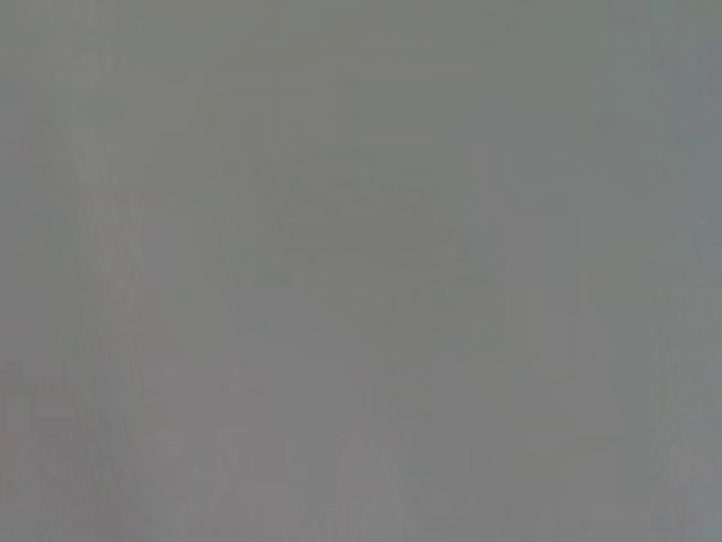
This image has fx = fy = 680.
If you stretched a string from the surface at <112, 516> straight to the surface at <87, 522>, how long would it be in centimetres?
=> 1.3 cm
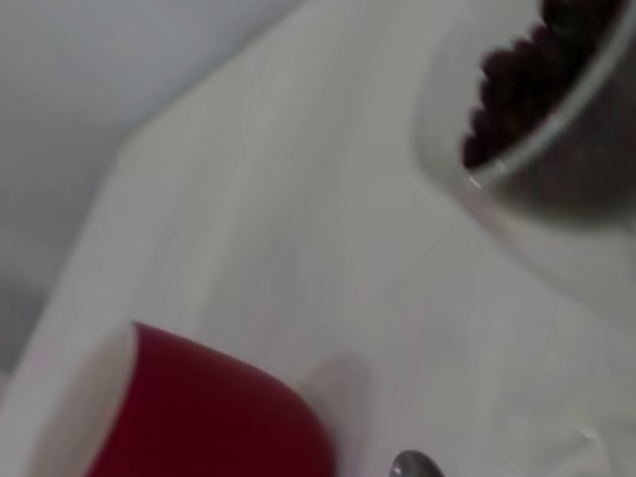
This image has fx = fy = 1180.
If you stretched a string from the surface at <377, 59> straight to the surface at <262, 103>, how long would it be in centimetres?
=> 14.3 cm
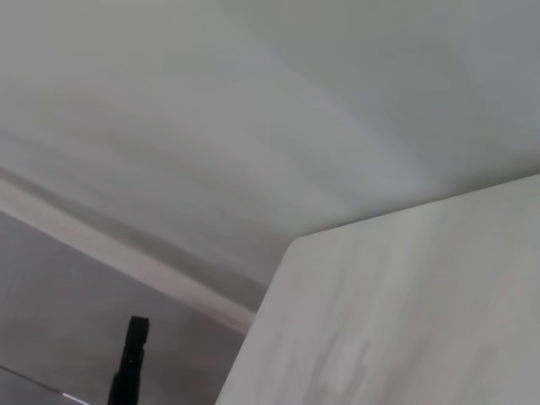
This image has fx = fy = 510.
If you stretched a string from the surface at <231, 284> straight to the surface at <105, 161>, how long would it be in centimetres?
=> 64.0 cm
